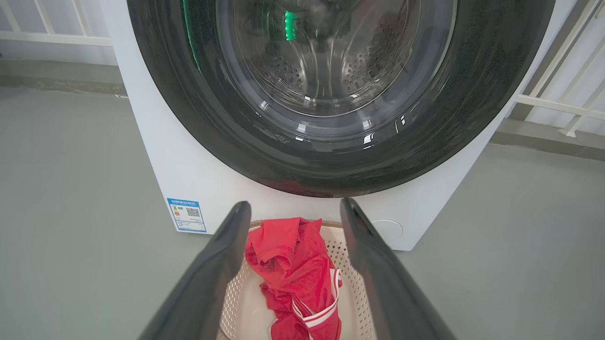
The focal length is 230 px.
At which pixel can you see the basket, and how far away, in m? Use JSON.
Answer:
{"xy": [243, 309], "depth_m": 0.425}

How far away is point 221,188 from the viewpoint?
43.2 cm

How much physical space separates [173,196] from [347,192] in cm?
33.1

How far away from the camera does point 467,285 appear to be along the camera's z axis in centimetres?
50.5

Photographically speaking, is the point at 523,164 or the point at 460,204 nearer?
the point at 460,204

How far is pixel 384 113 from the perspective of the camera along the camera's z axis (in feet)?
1.127

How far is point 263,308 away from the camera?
43.1cm

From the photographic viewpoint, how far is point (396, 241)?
53.9 centimetres

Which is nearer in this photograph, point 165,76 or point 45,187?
point 165,76

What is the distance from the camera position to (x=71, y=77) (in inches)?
35.93

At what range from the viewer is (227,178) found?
41.5cm

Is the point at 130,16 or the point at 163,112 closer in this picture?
the point at 130,16

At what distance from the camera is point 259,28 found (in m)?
0.290

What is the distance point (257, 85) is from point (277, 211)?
0.253 metres

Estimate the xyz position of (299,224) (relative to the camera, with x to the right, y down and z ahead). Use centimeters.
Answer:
(-0.4, 10.2, 39.3)

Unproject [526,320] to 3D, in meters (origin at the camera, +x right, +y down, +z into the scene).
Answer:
(0.471, 0.329, 0.450)

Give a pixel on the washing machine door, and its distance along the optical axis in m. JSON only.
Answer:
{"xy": [331, 160], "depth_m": 0.360}

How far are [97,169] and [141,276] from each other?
1.346ft

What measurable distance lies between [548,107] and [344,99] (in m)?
1.253
